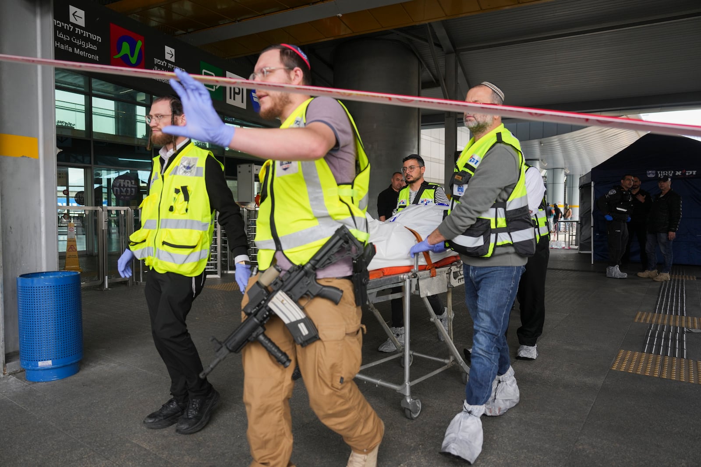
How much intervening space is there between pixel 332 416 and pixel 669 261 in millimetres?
9039

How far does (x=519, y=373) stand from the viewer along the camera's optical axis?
12.2 ft

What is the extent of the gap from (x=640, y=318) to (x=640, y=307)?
2.35 ft

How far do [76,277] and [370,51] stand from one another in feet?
32.3

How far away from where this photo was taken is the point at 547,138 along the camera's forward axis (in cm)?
2541

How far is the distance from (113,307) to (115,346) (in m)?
1.90

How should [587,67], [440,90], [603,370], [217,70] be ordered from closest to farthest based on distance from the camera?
1. [603,370]
2. [217,70]
3. [587,67]
4. [440,90]

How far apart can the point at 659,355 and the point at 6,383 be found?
529 centimetres

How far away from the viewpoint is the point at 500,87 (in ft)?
47.4

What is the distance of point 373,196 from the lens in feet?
40.2

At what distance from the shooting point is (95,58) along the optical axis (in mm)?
5293

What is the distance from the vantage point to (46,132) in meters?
3.77

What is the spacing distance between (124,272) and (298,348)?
179cm

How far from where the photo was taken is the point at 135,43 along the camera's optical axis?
5.72 meters

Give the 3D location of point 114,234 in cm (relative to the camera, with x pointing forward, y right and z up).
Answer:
(809, -404, -2)

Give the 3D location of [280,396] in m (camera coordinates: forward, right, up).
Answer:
(1.81, -0.27, -0.63)

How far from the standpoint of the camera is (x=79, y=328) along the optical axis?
367cm

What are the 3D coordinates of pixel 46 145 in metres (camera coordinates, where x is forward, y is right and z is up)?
(3.78, -2.43, 0.70)

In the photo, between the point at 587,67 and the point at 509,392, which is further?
the point at 587,67

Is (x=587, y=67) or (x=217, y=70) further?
(x=587, y=67)

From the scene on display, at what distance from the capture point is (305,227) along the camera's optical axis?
1.77 metres

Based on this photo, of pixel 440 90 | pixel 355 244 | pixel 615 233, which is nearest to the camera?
pixel 355 244

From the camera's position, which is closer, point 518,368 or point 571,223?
point 518,368
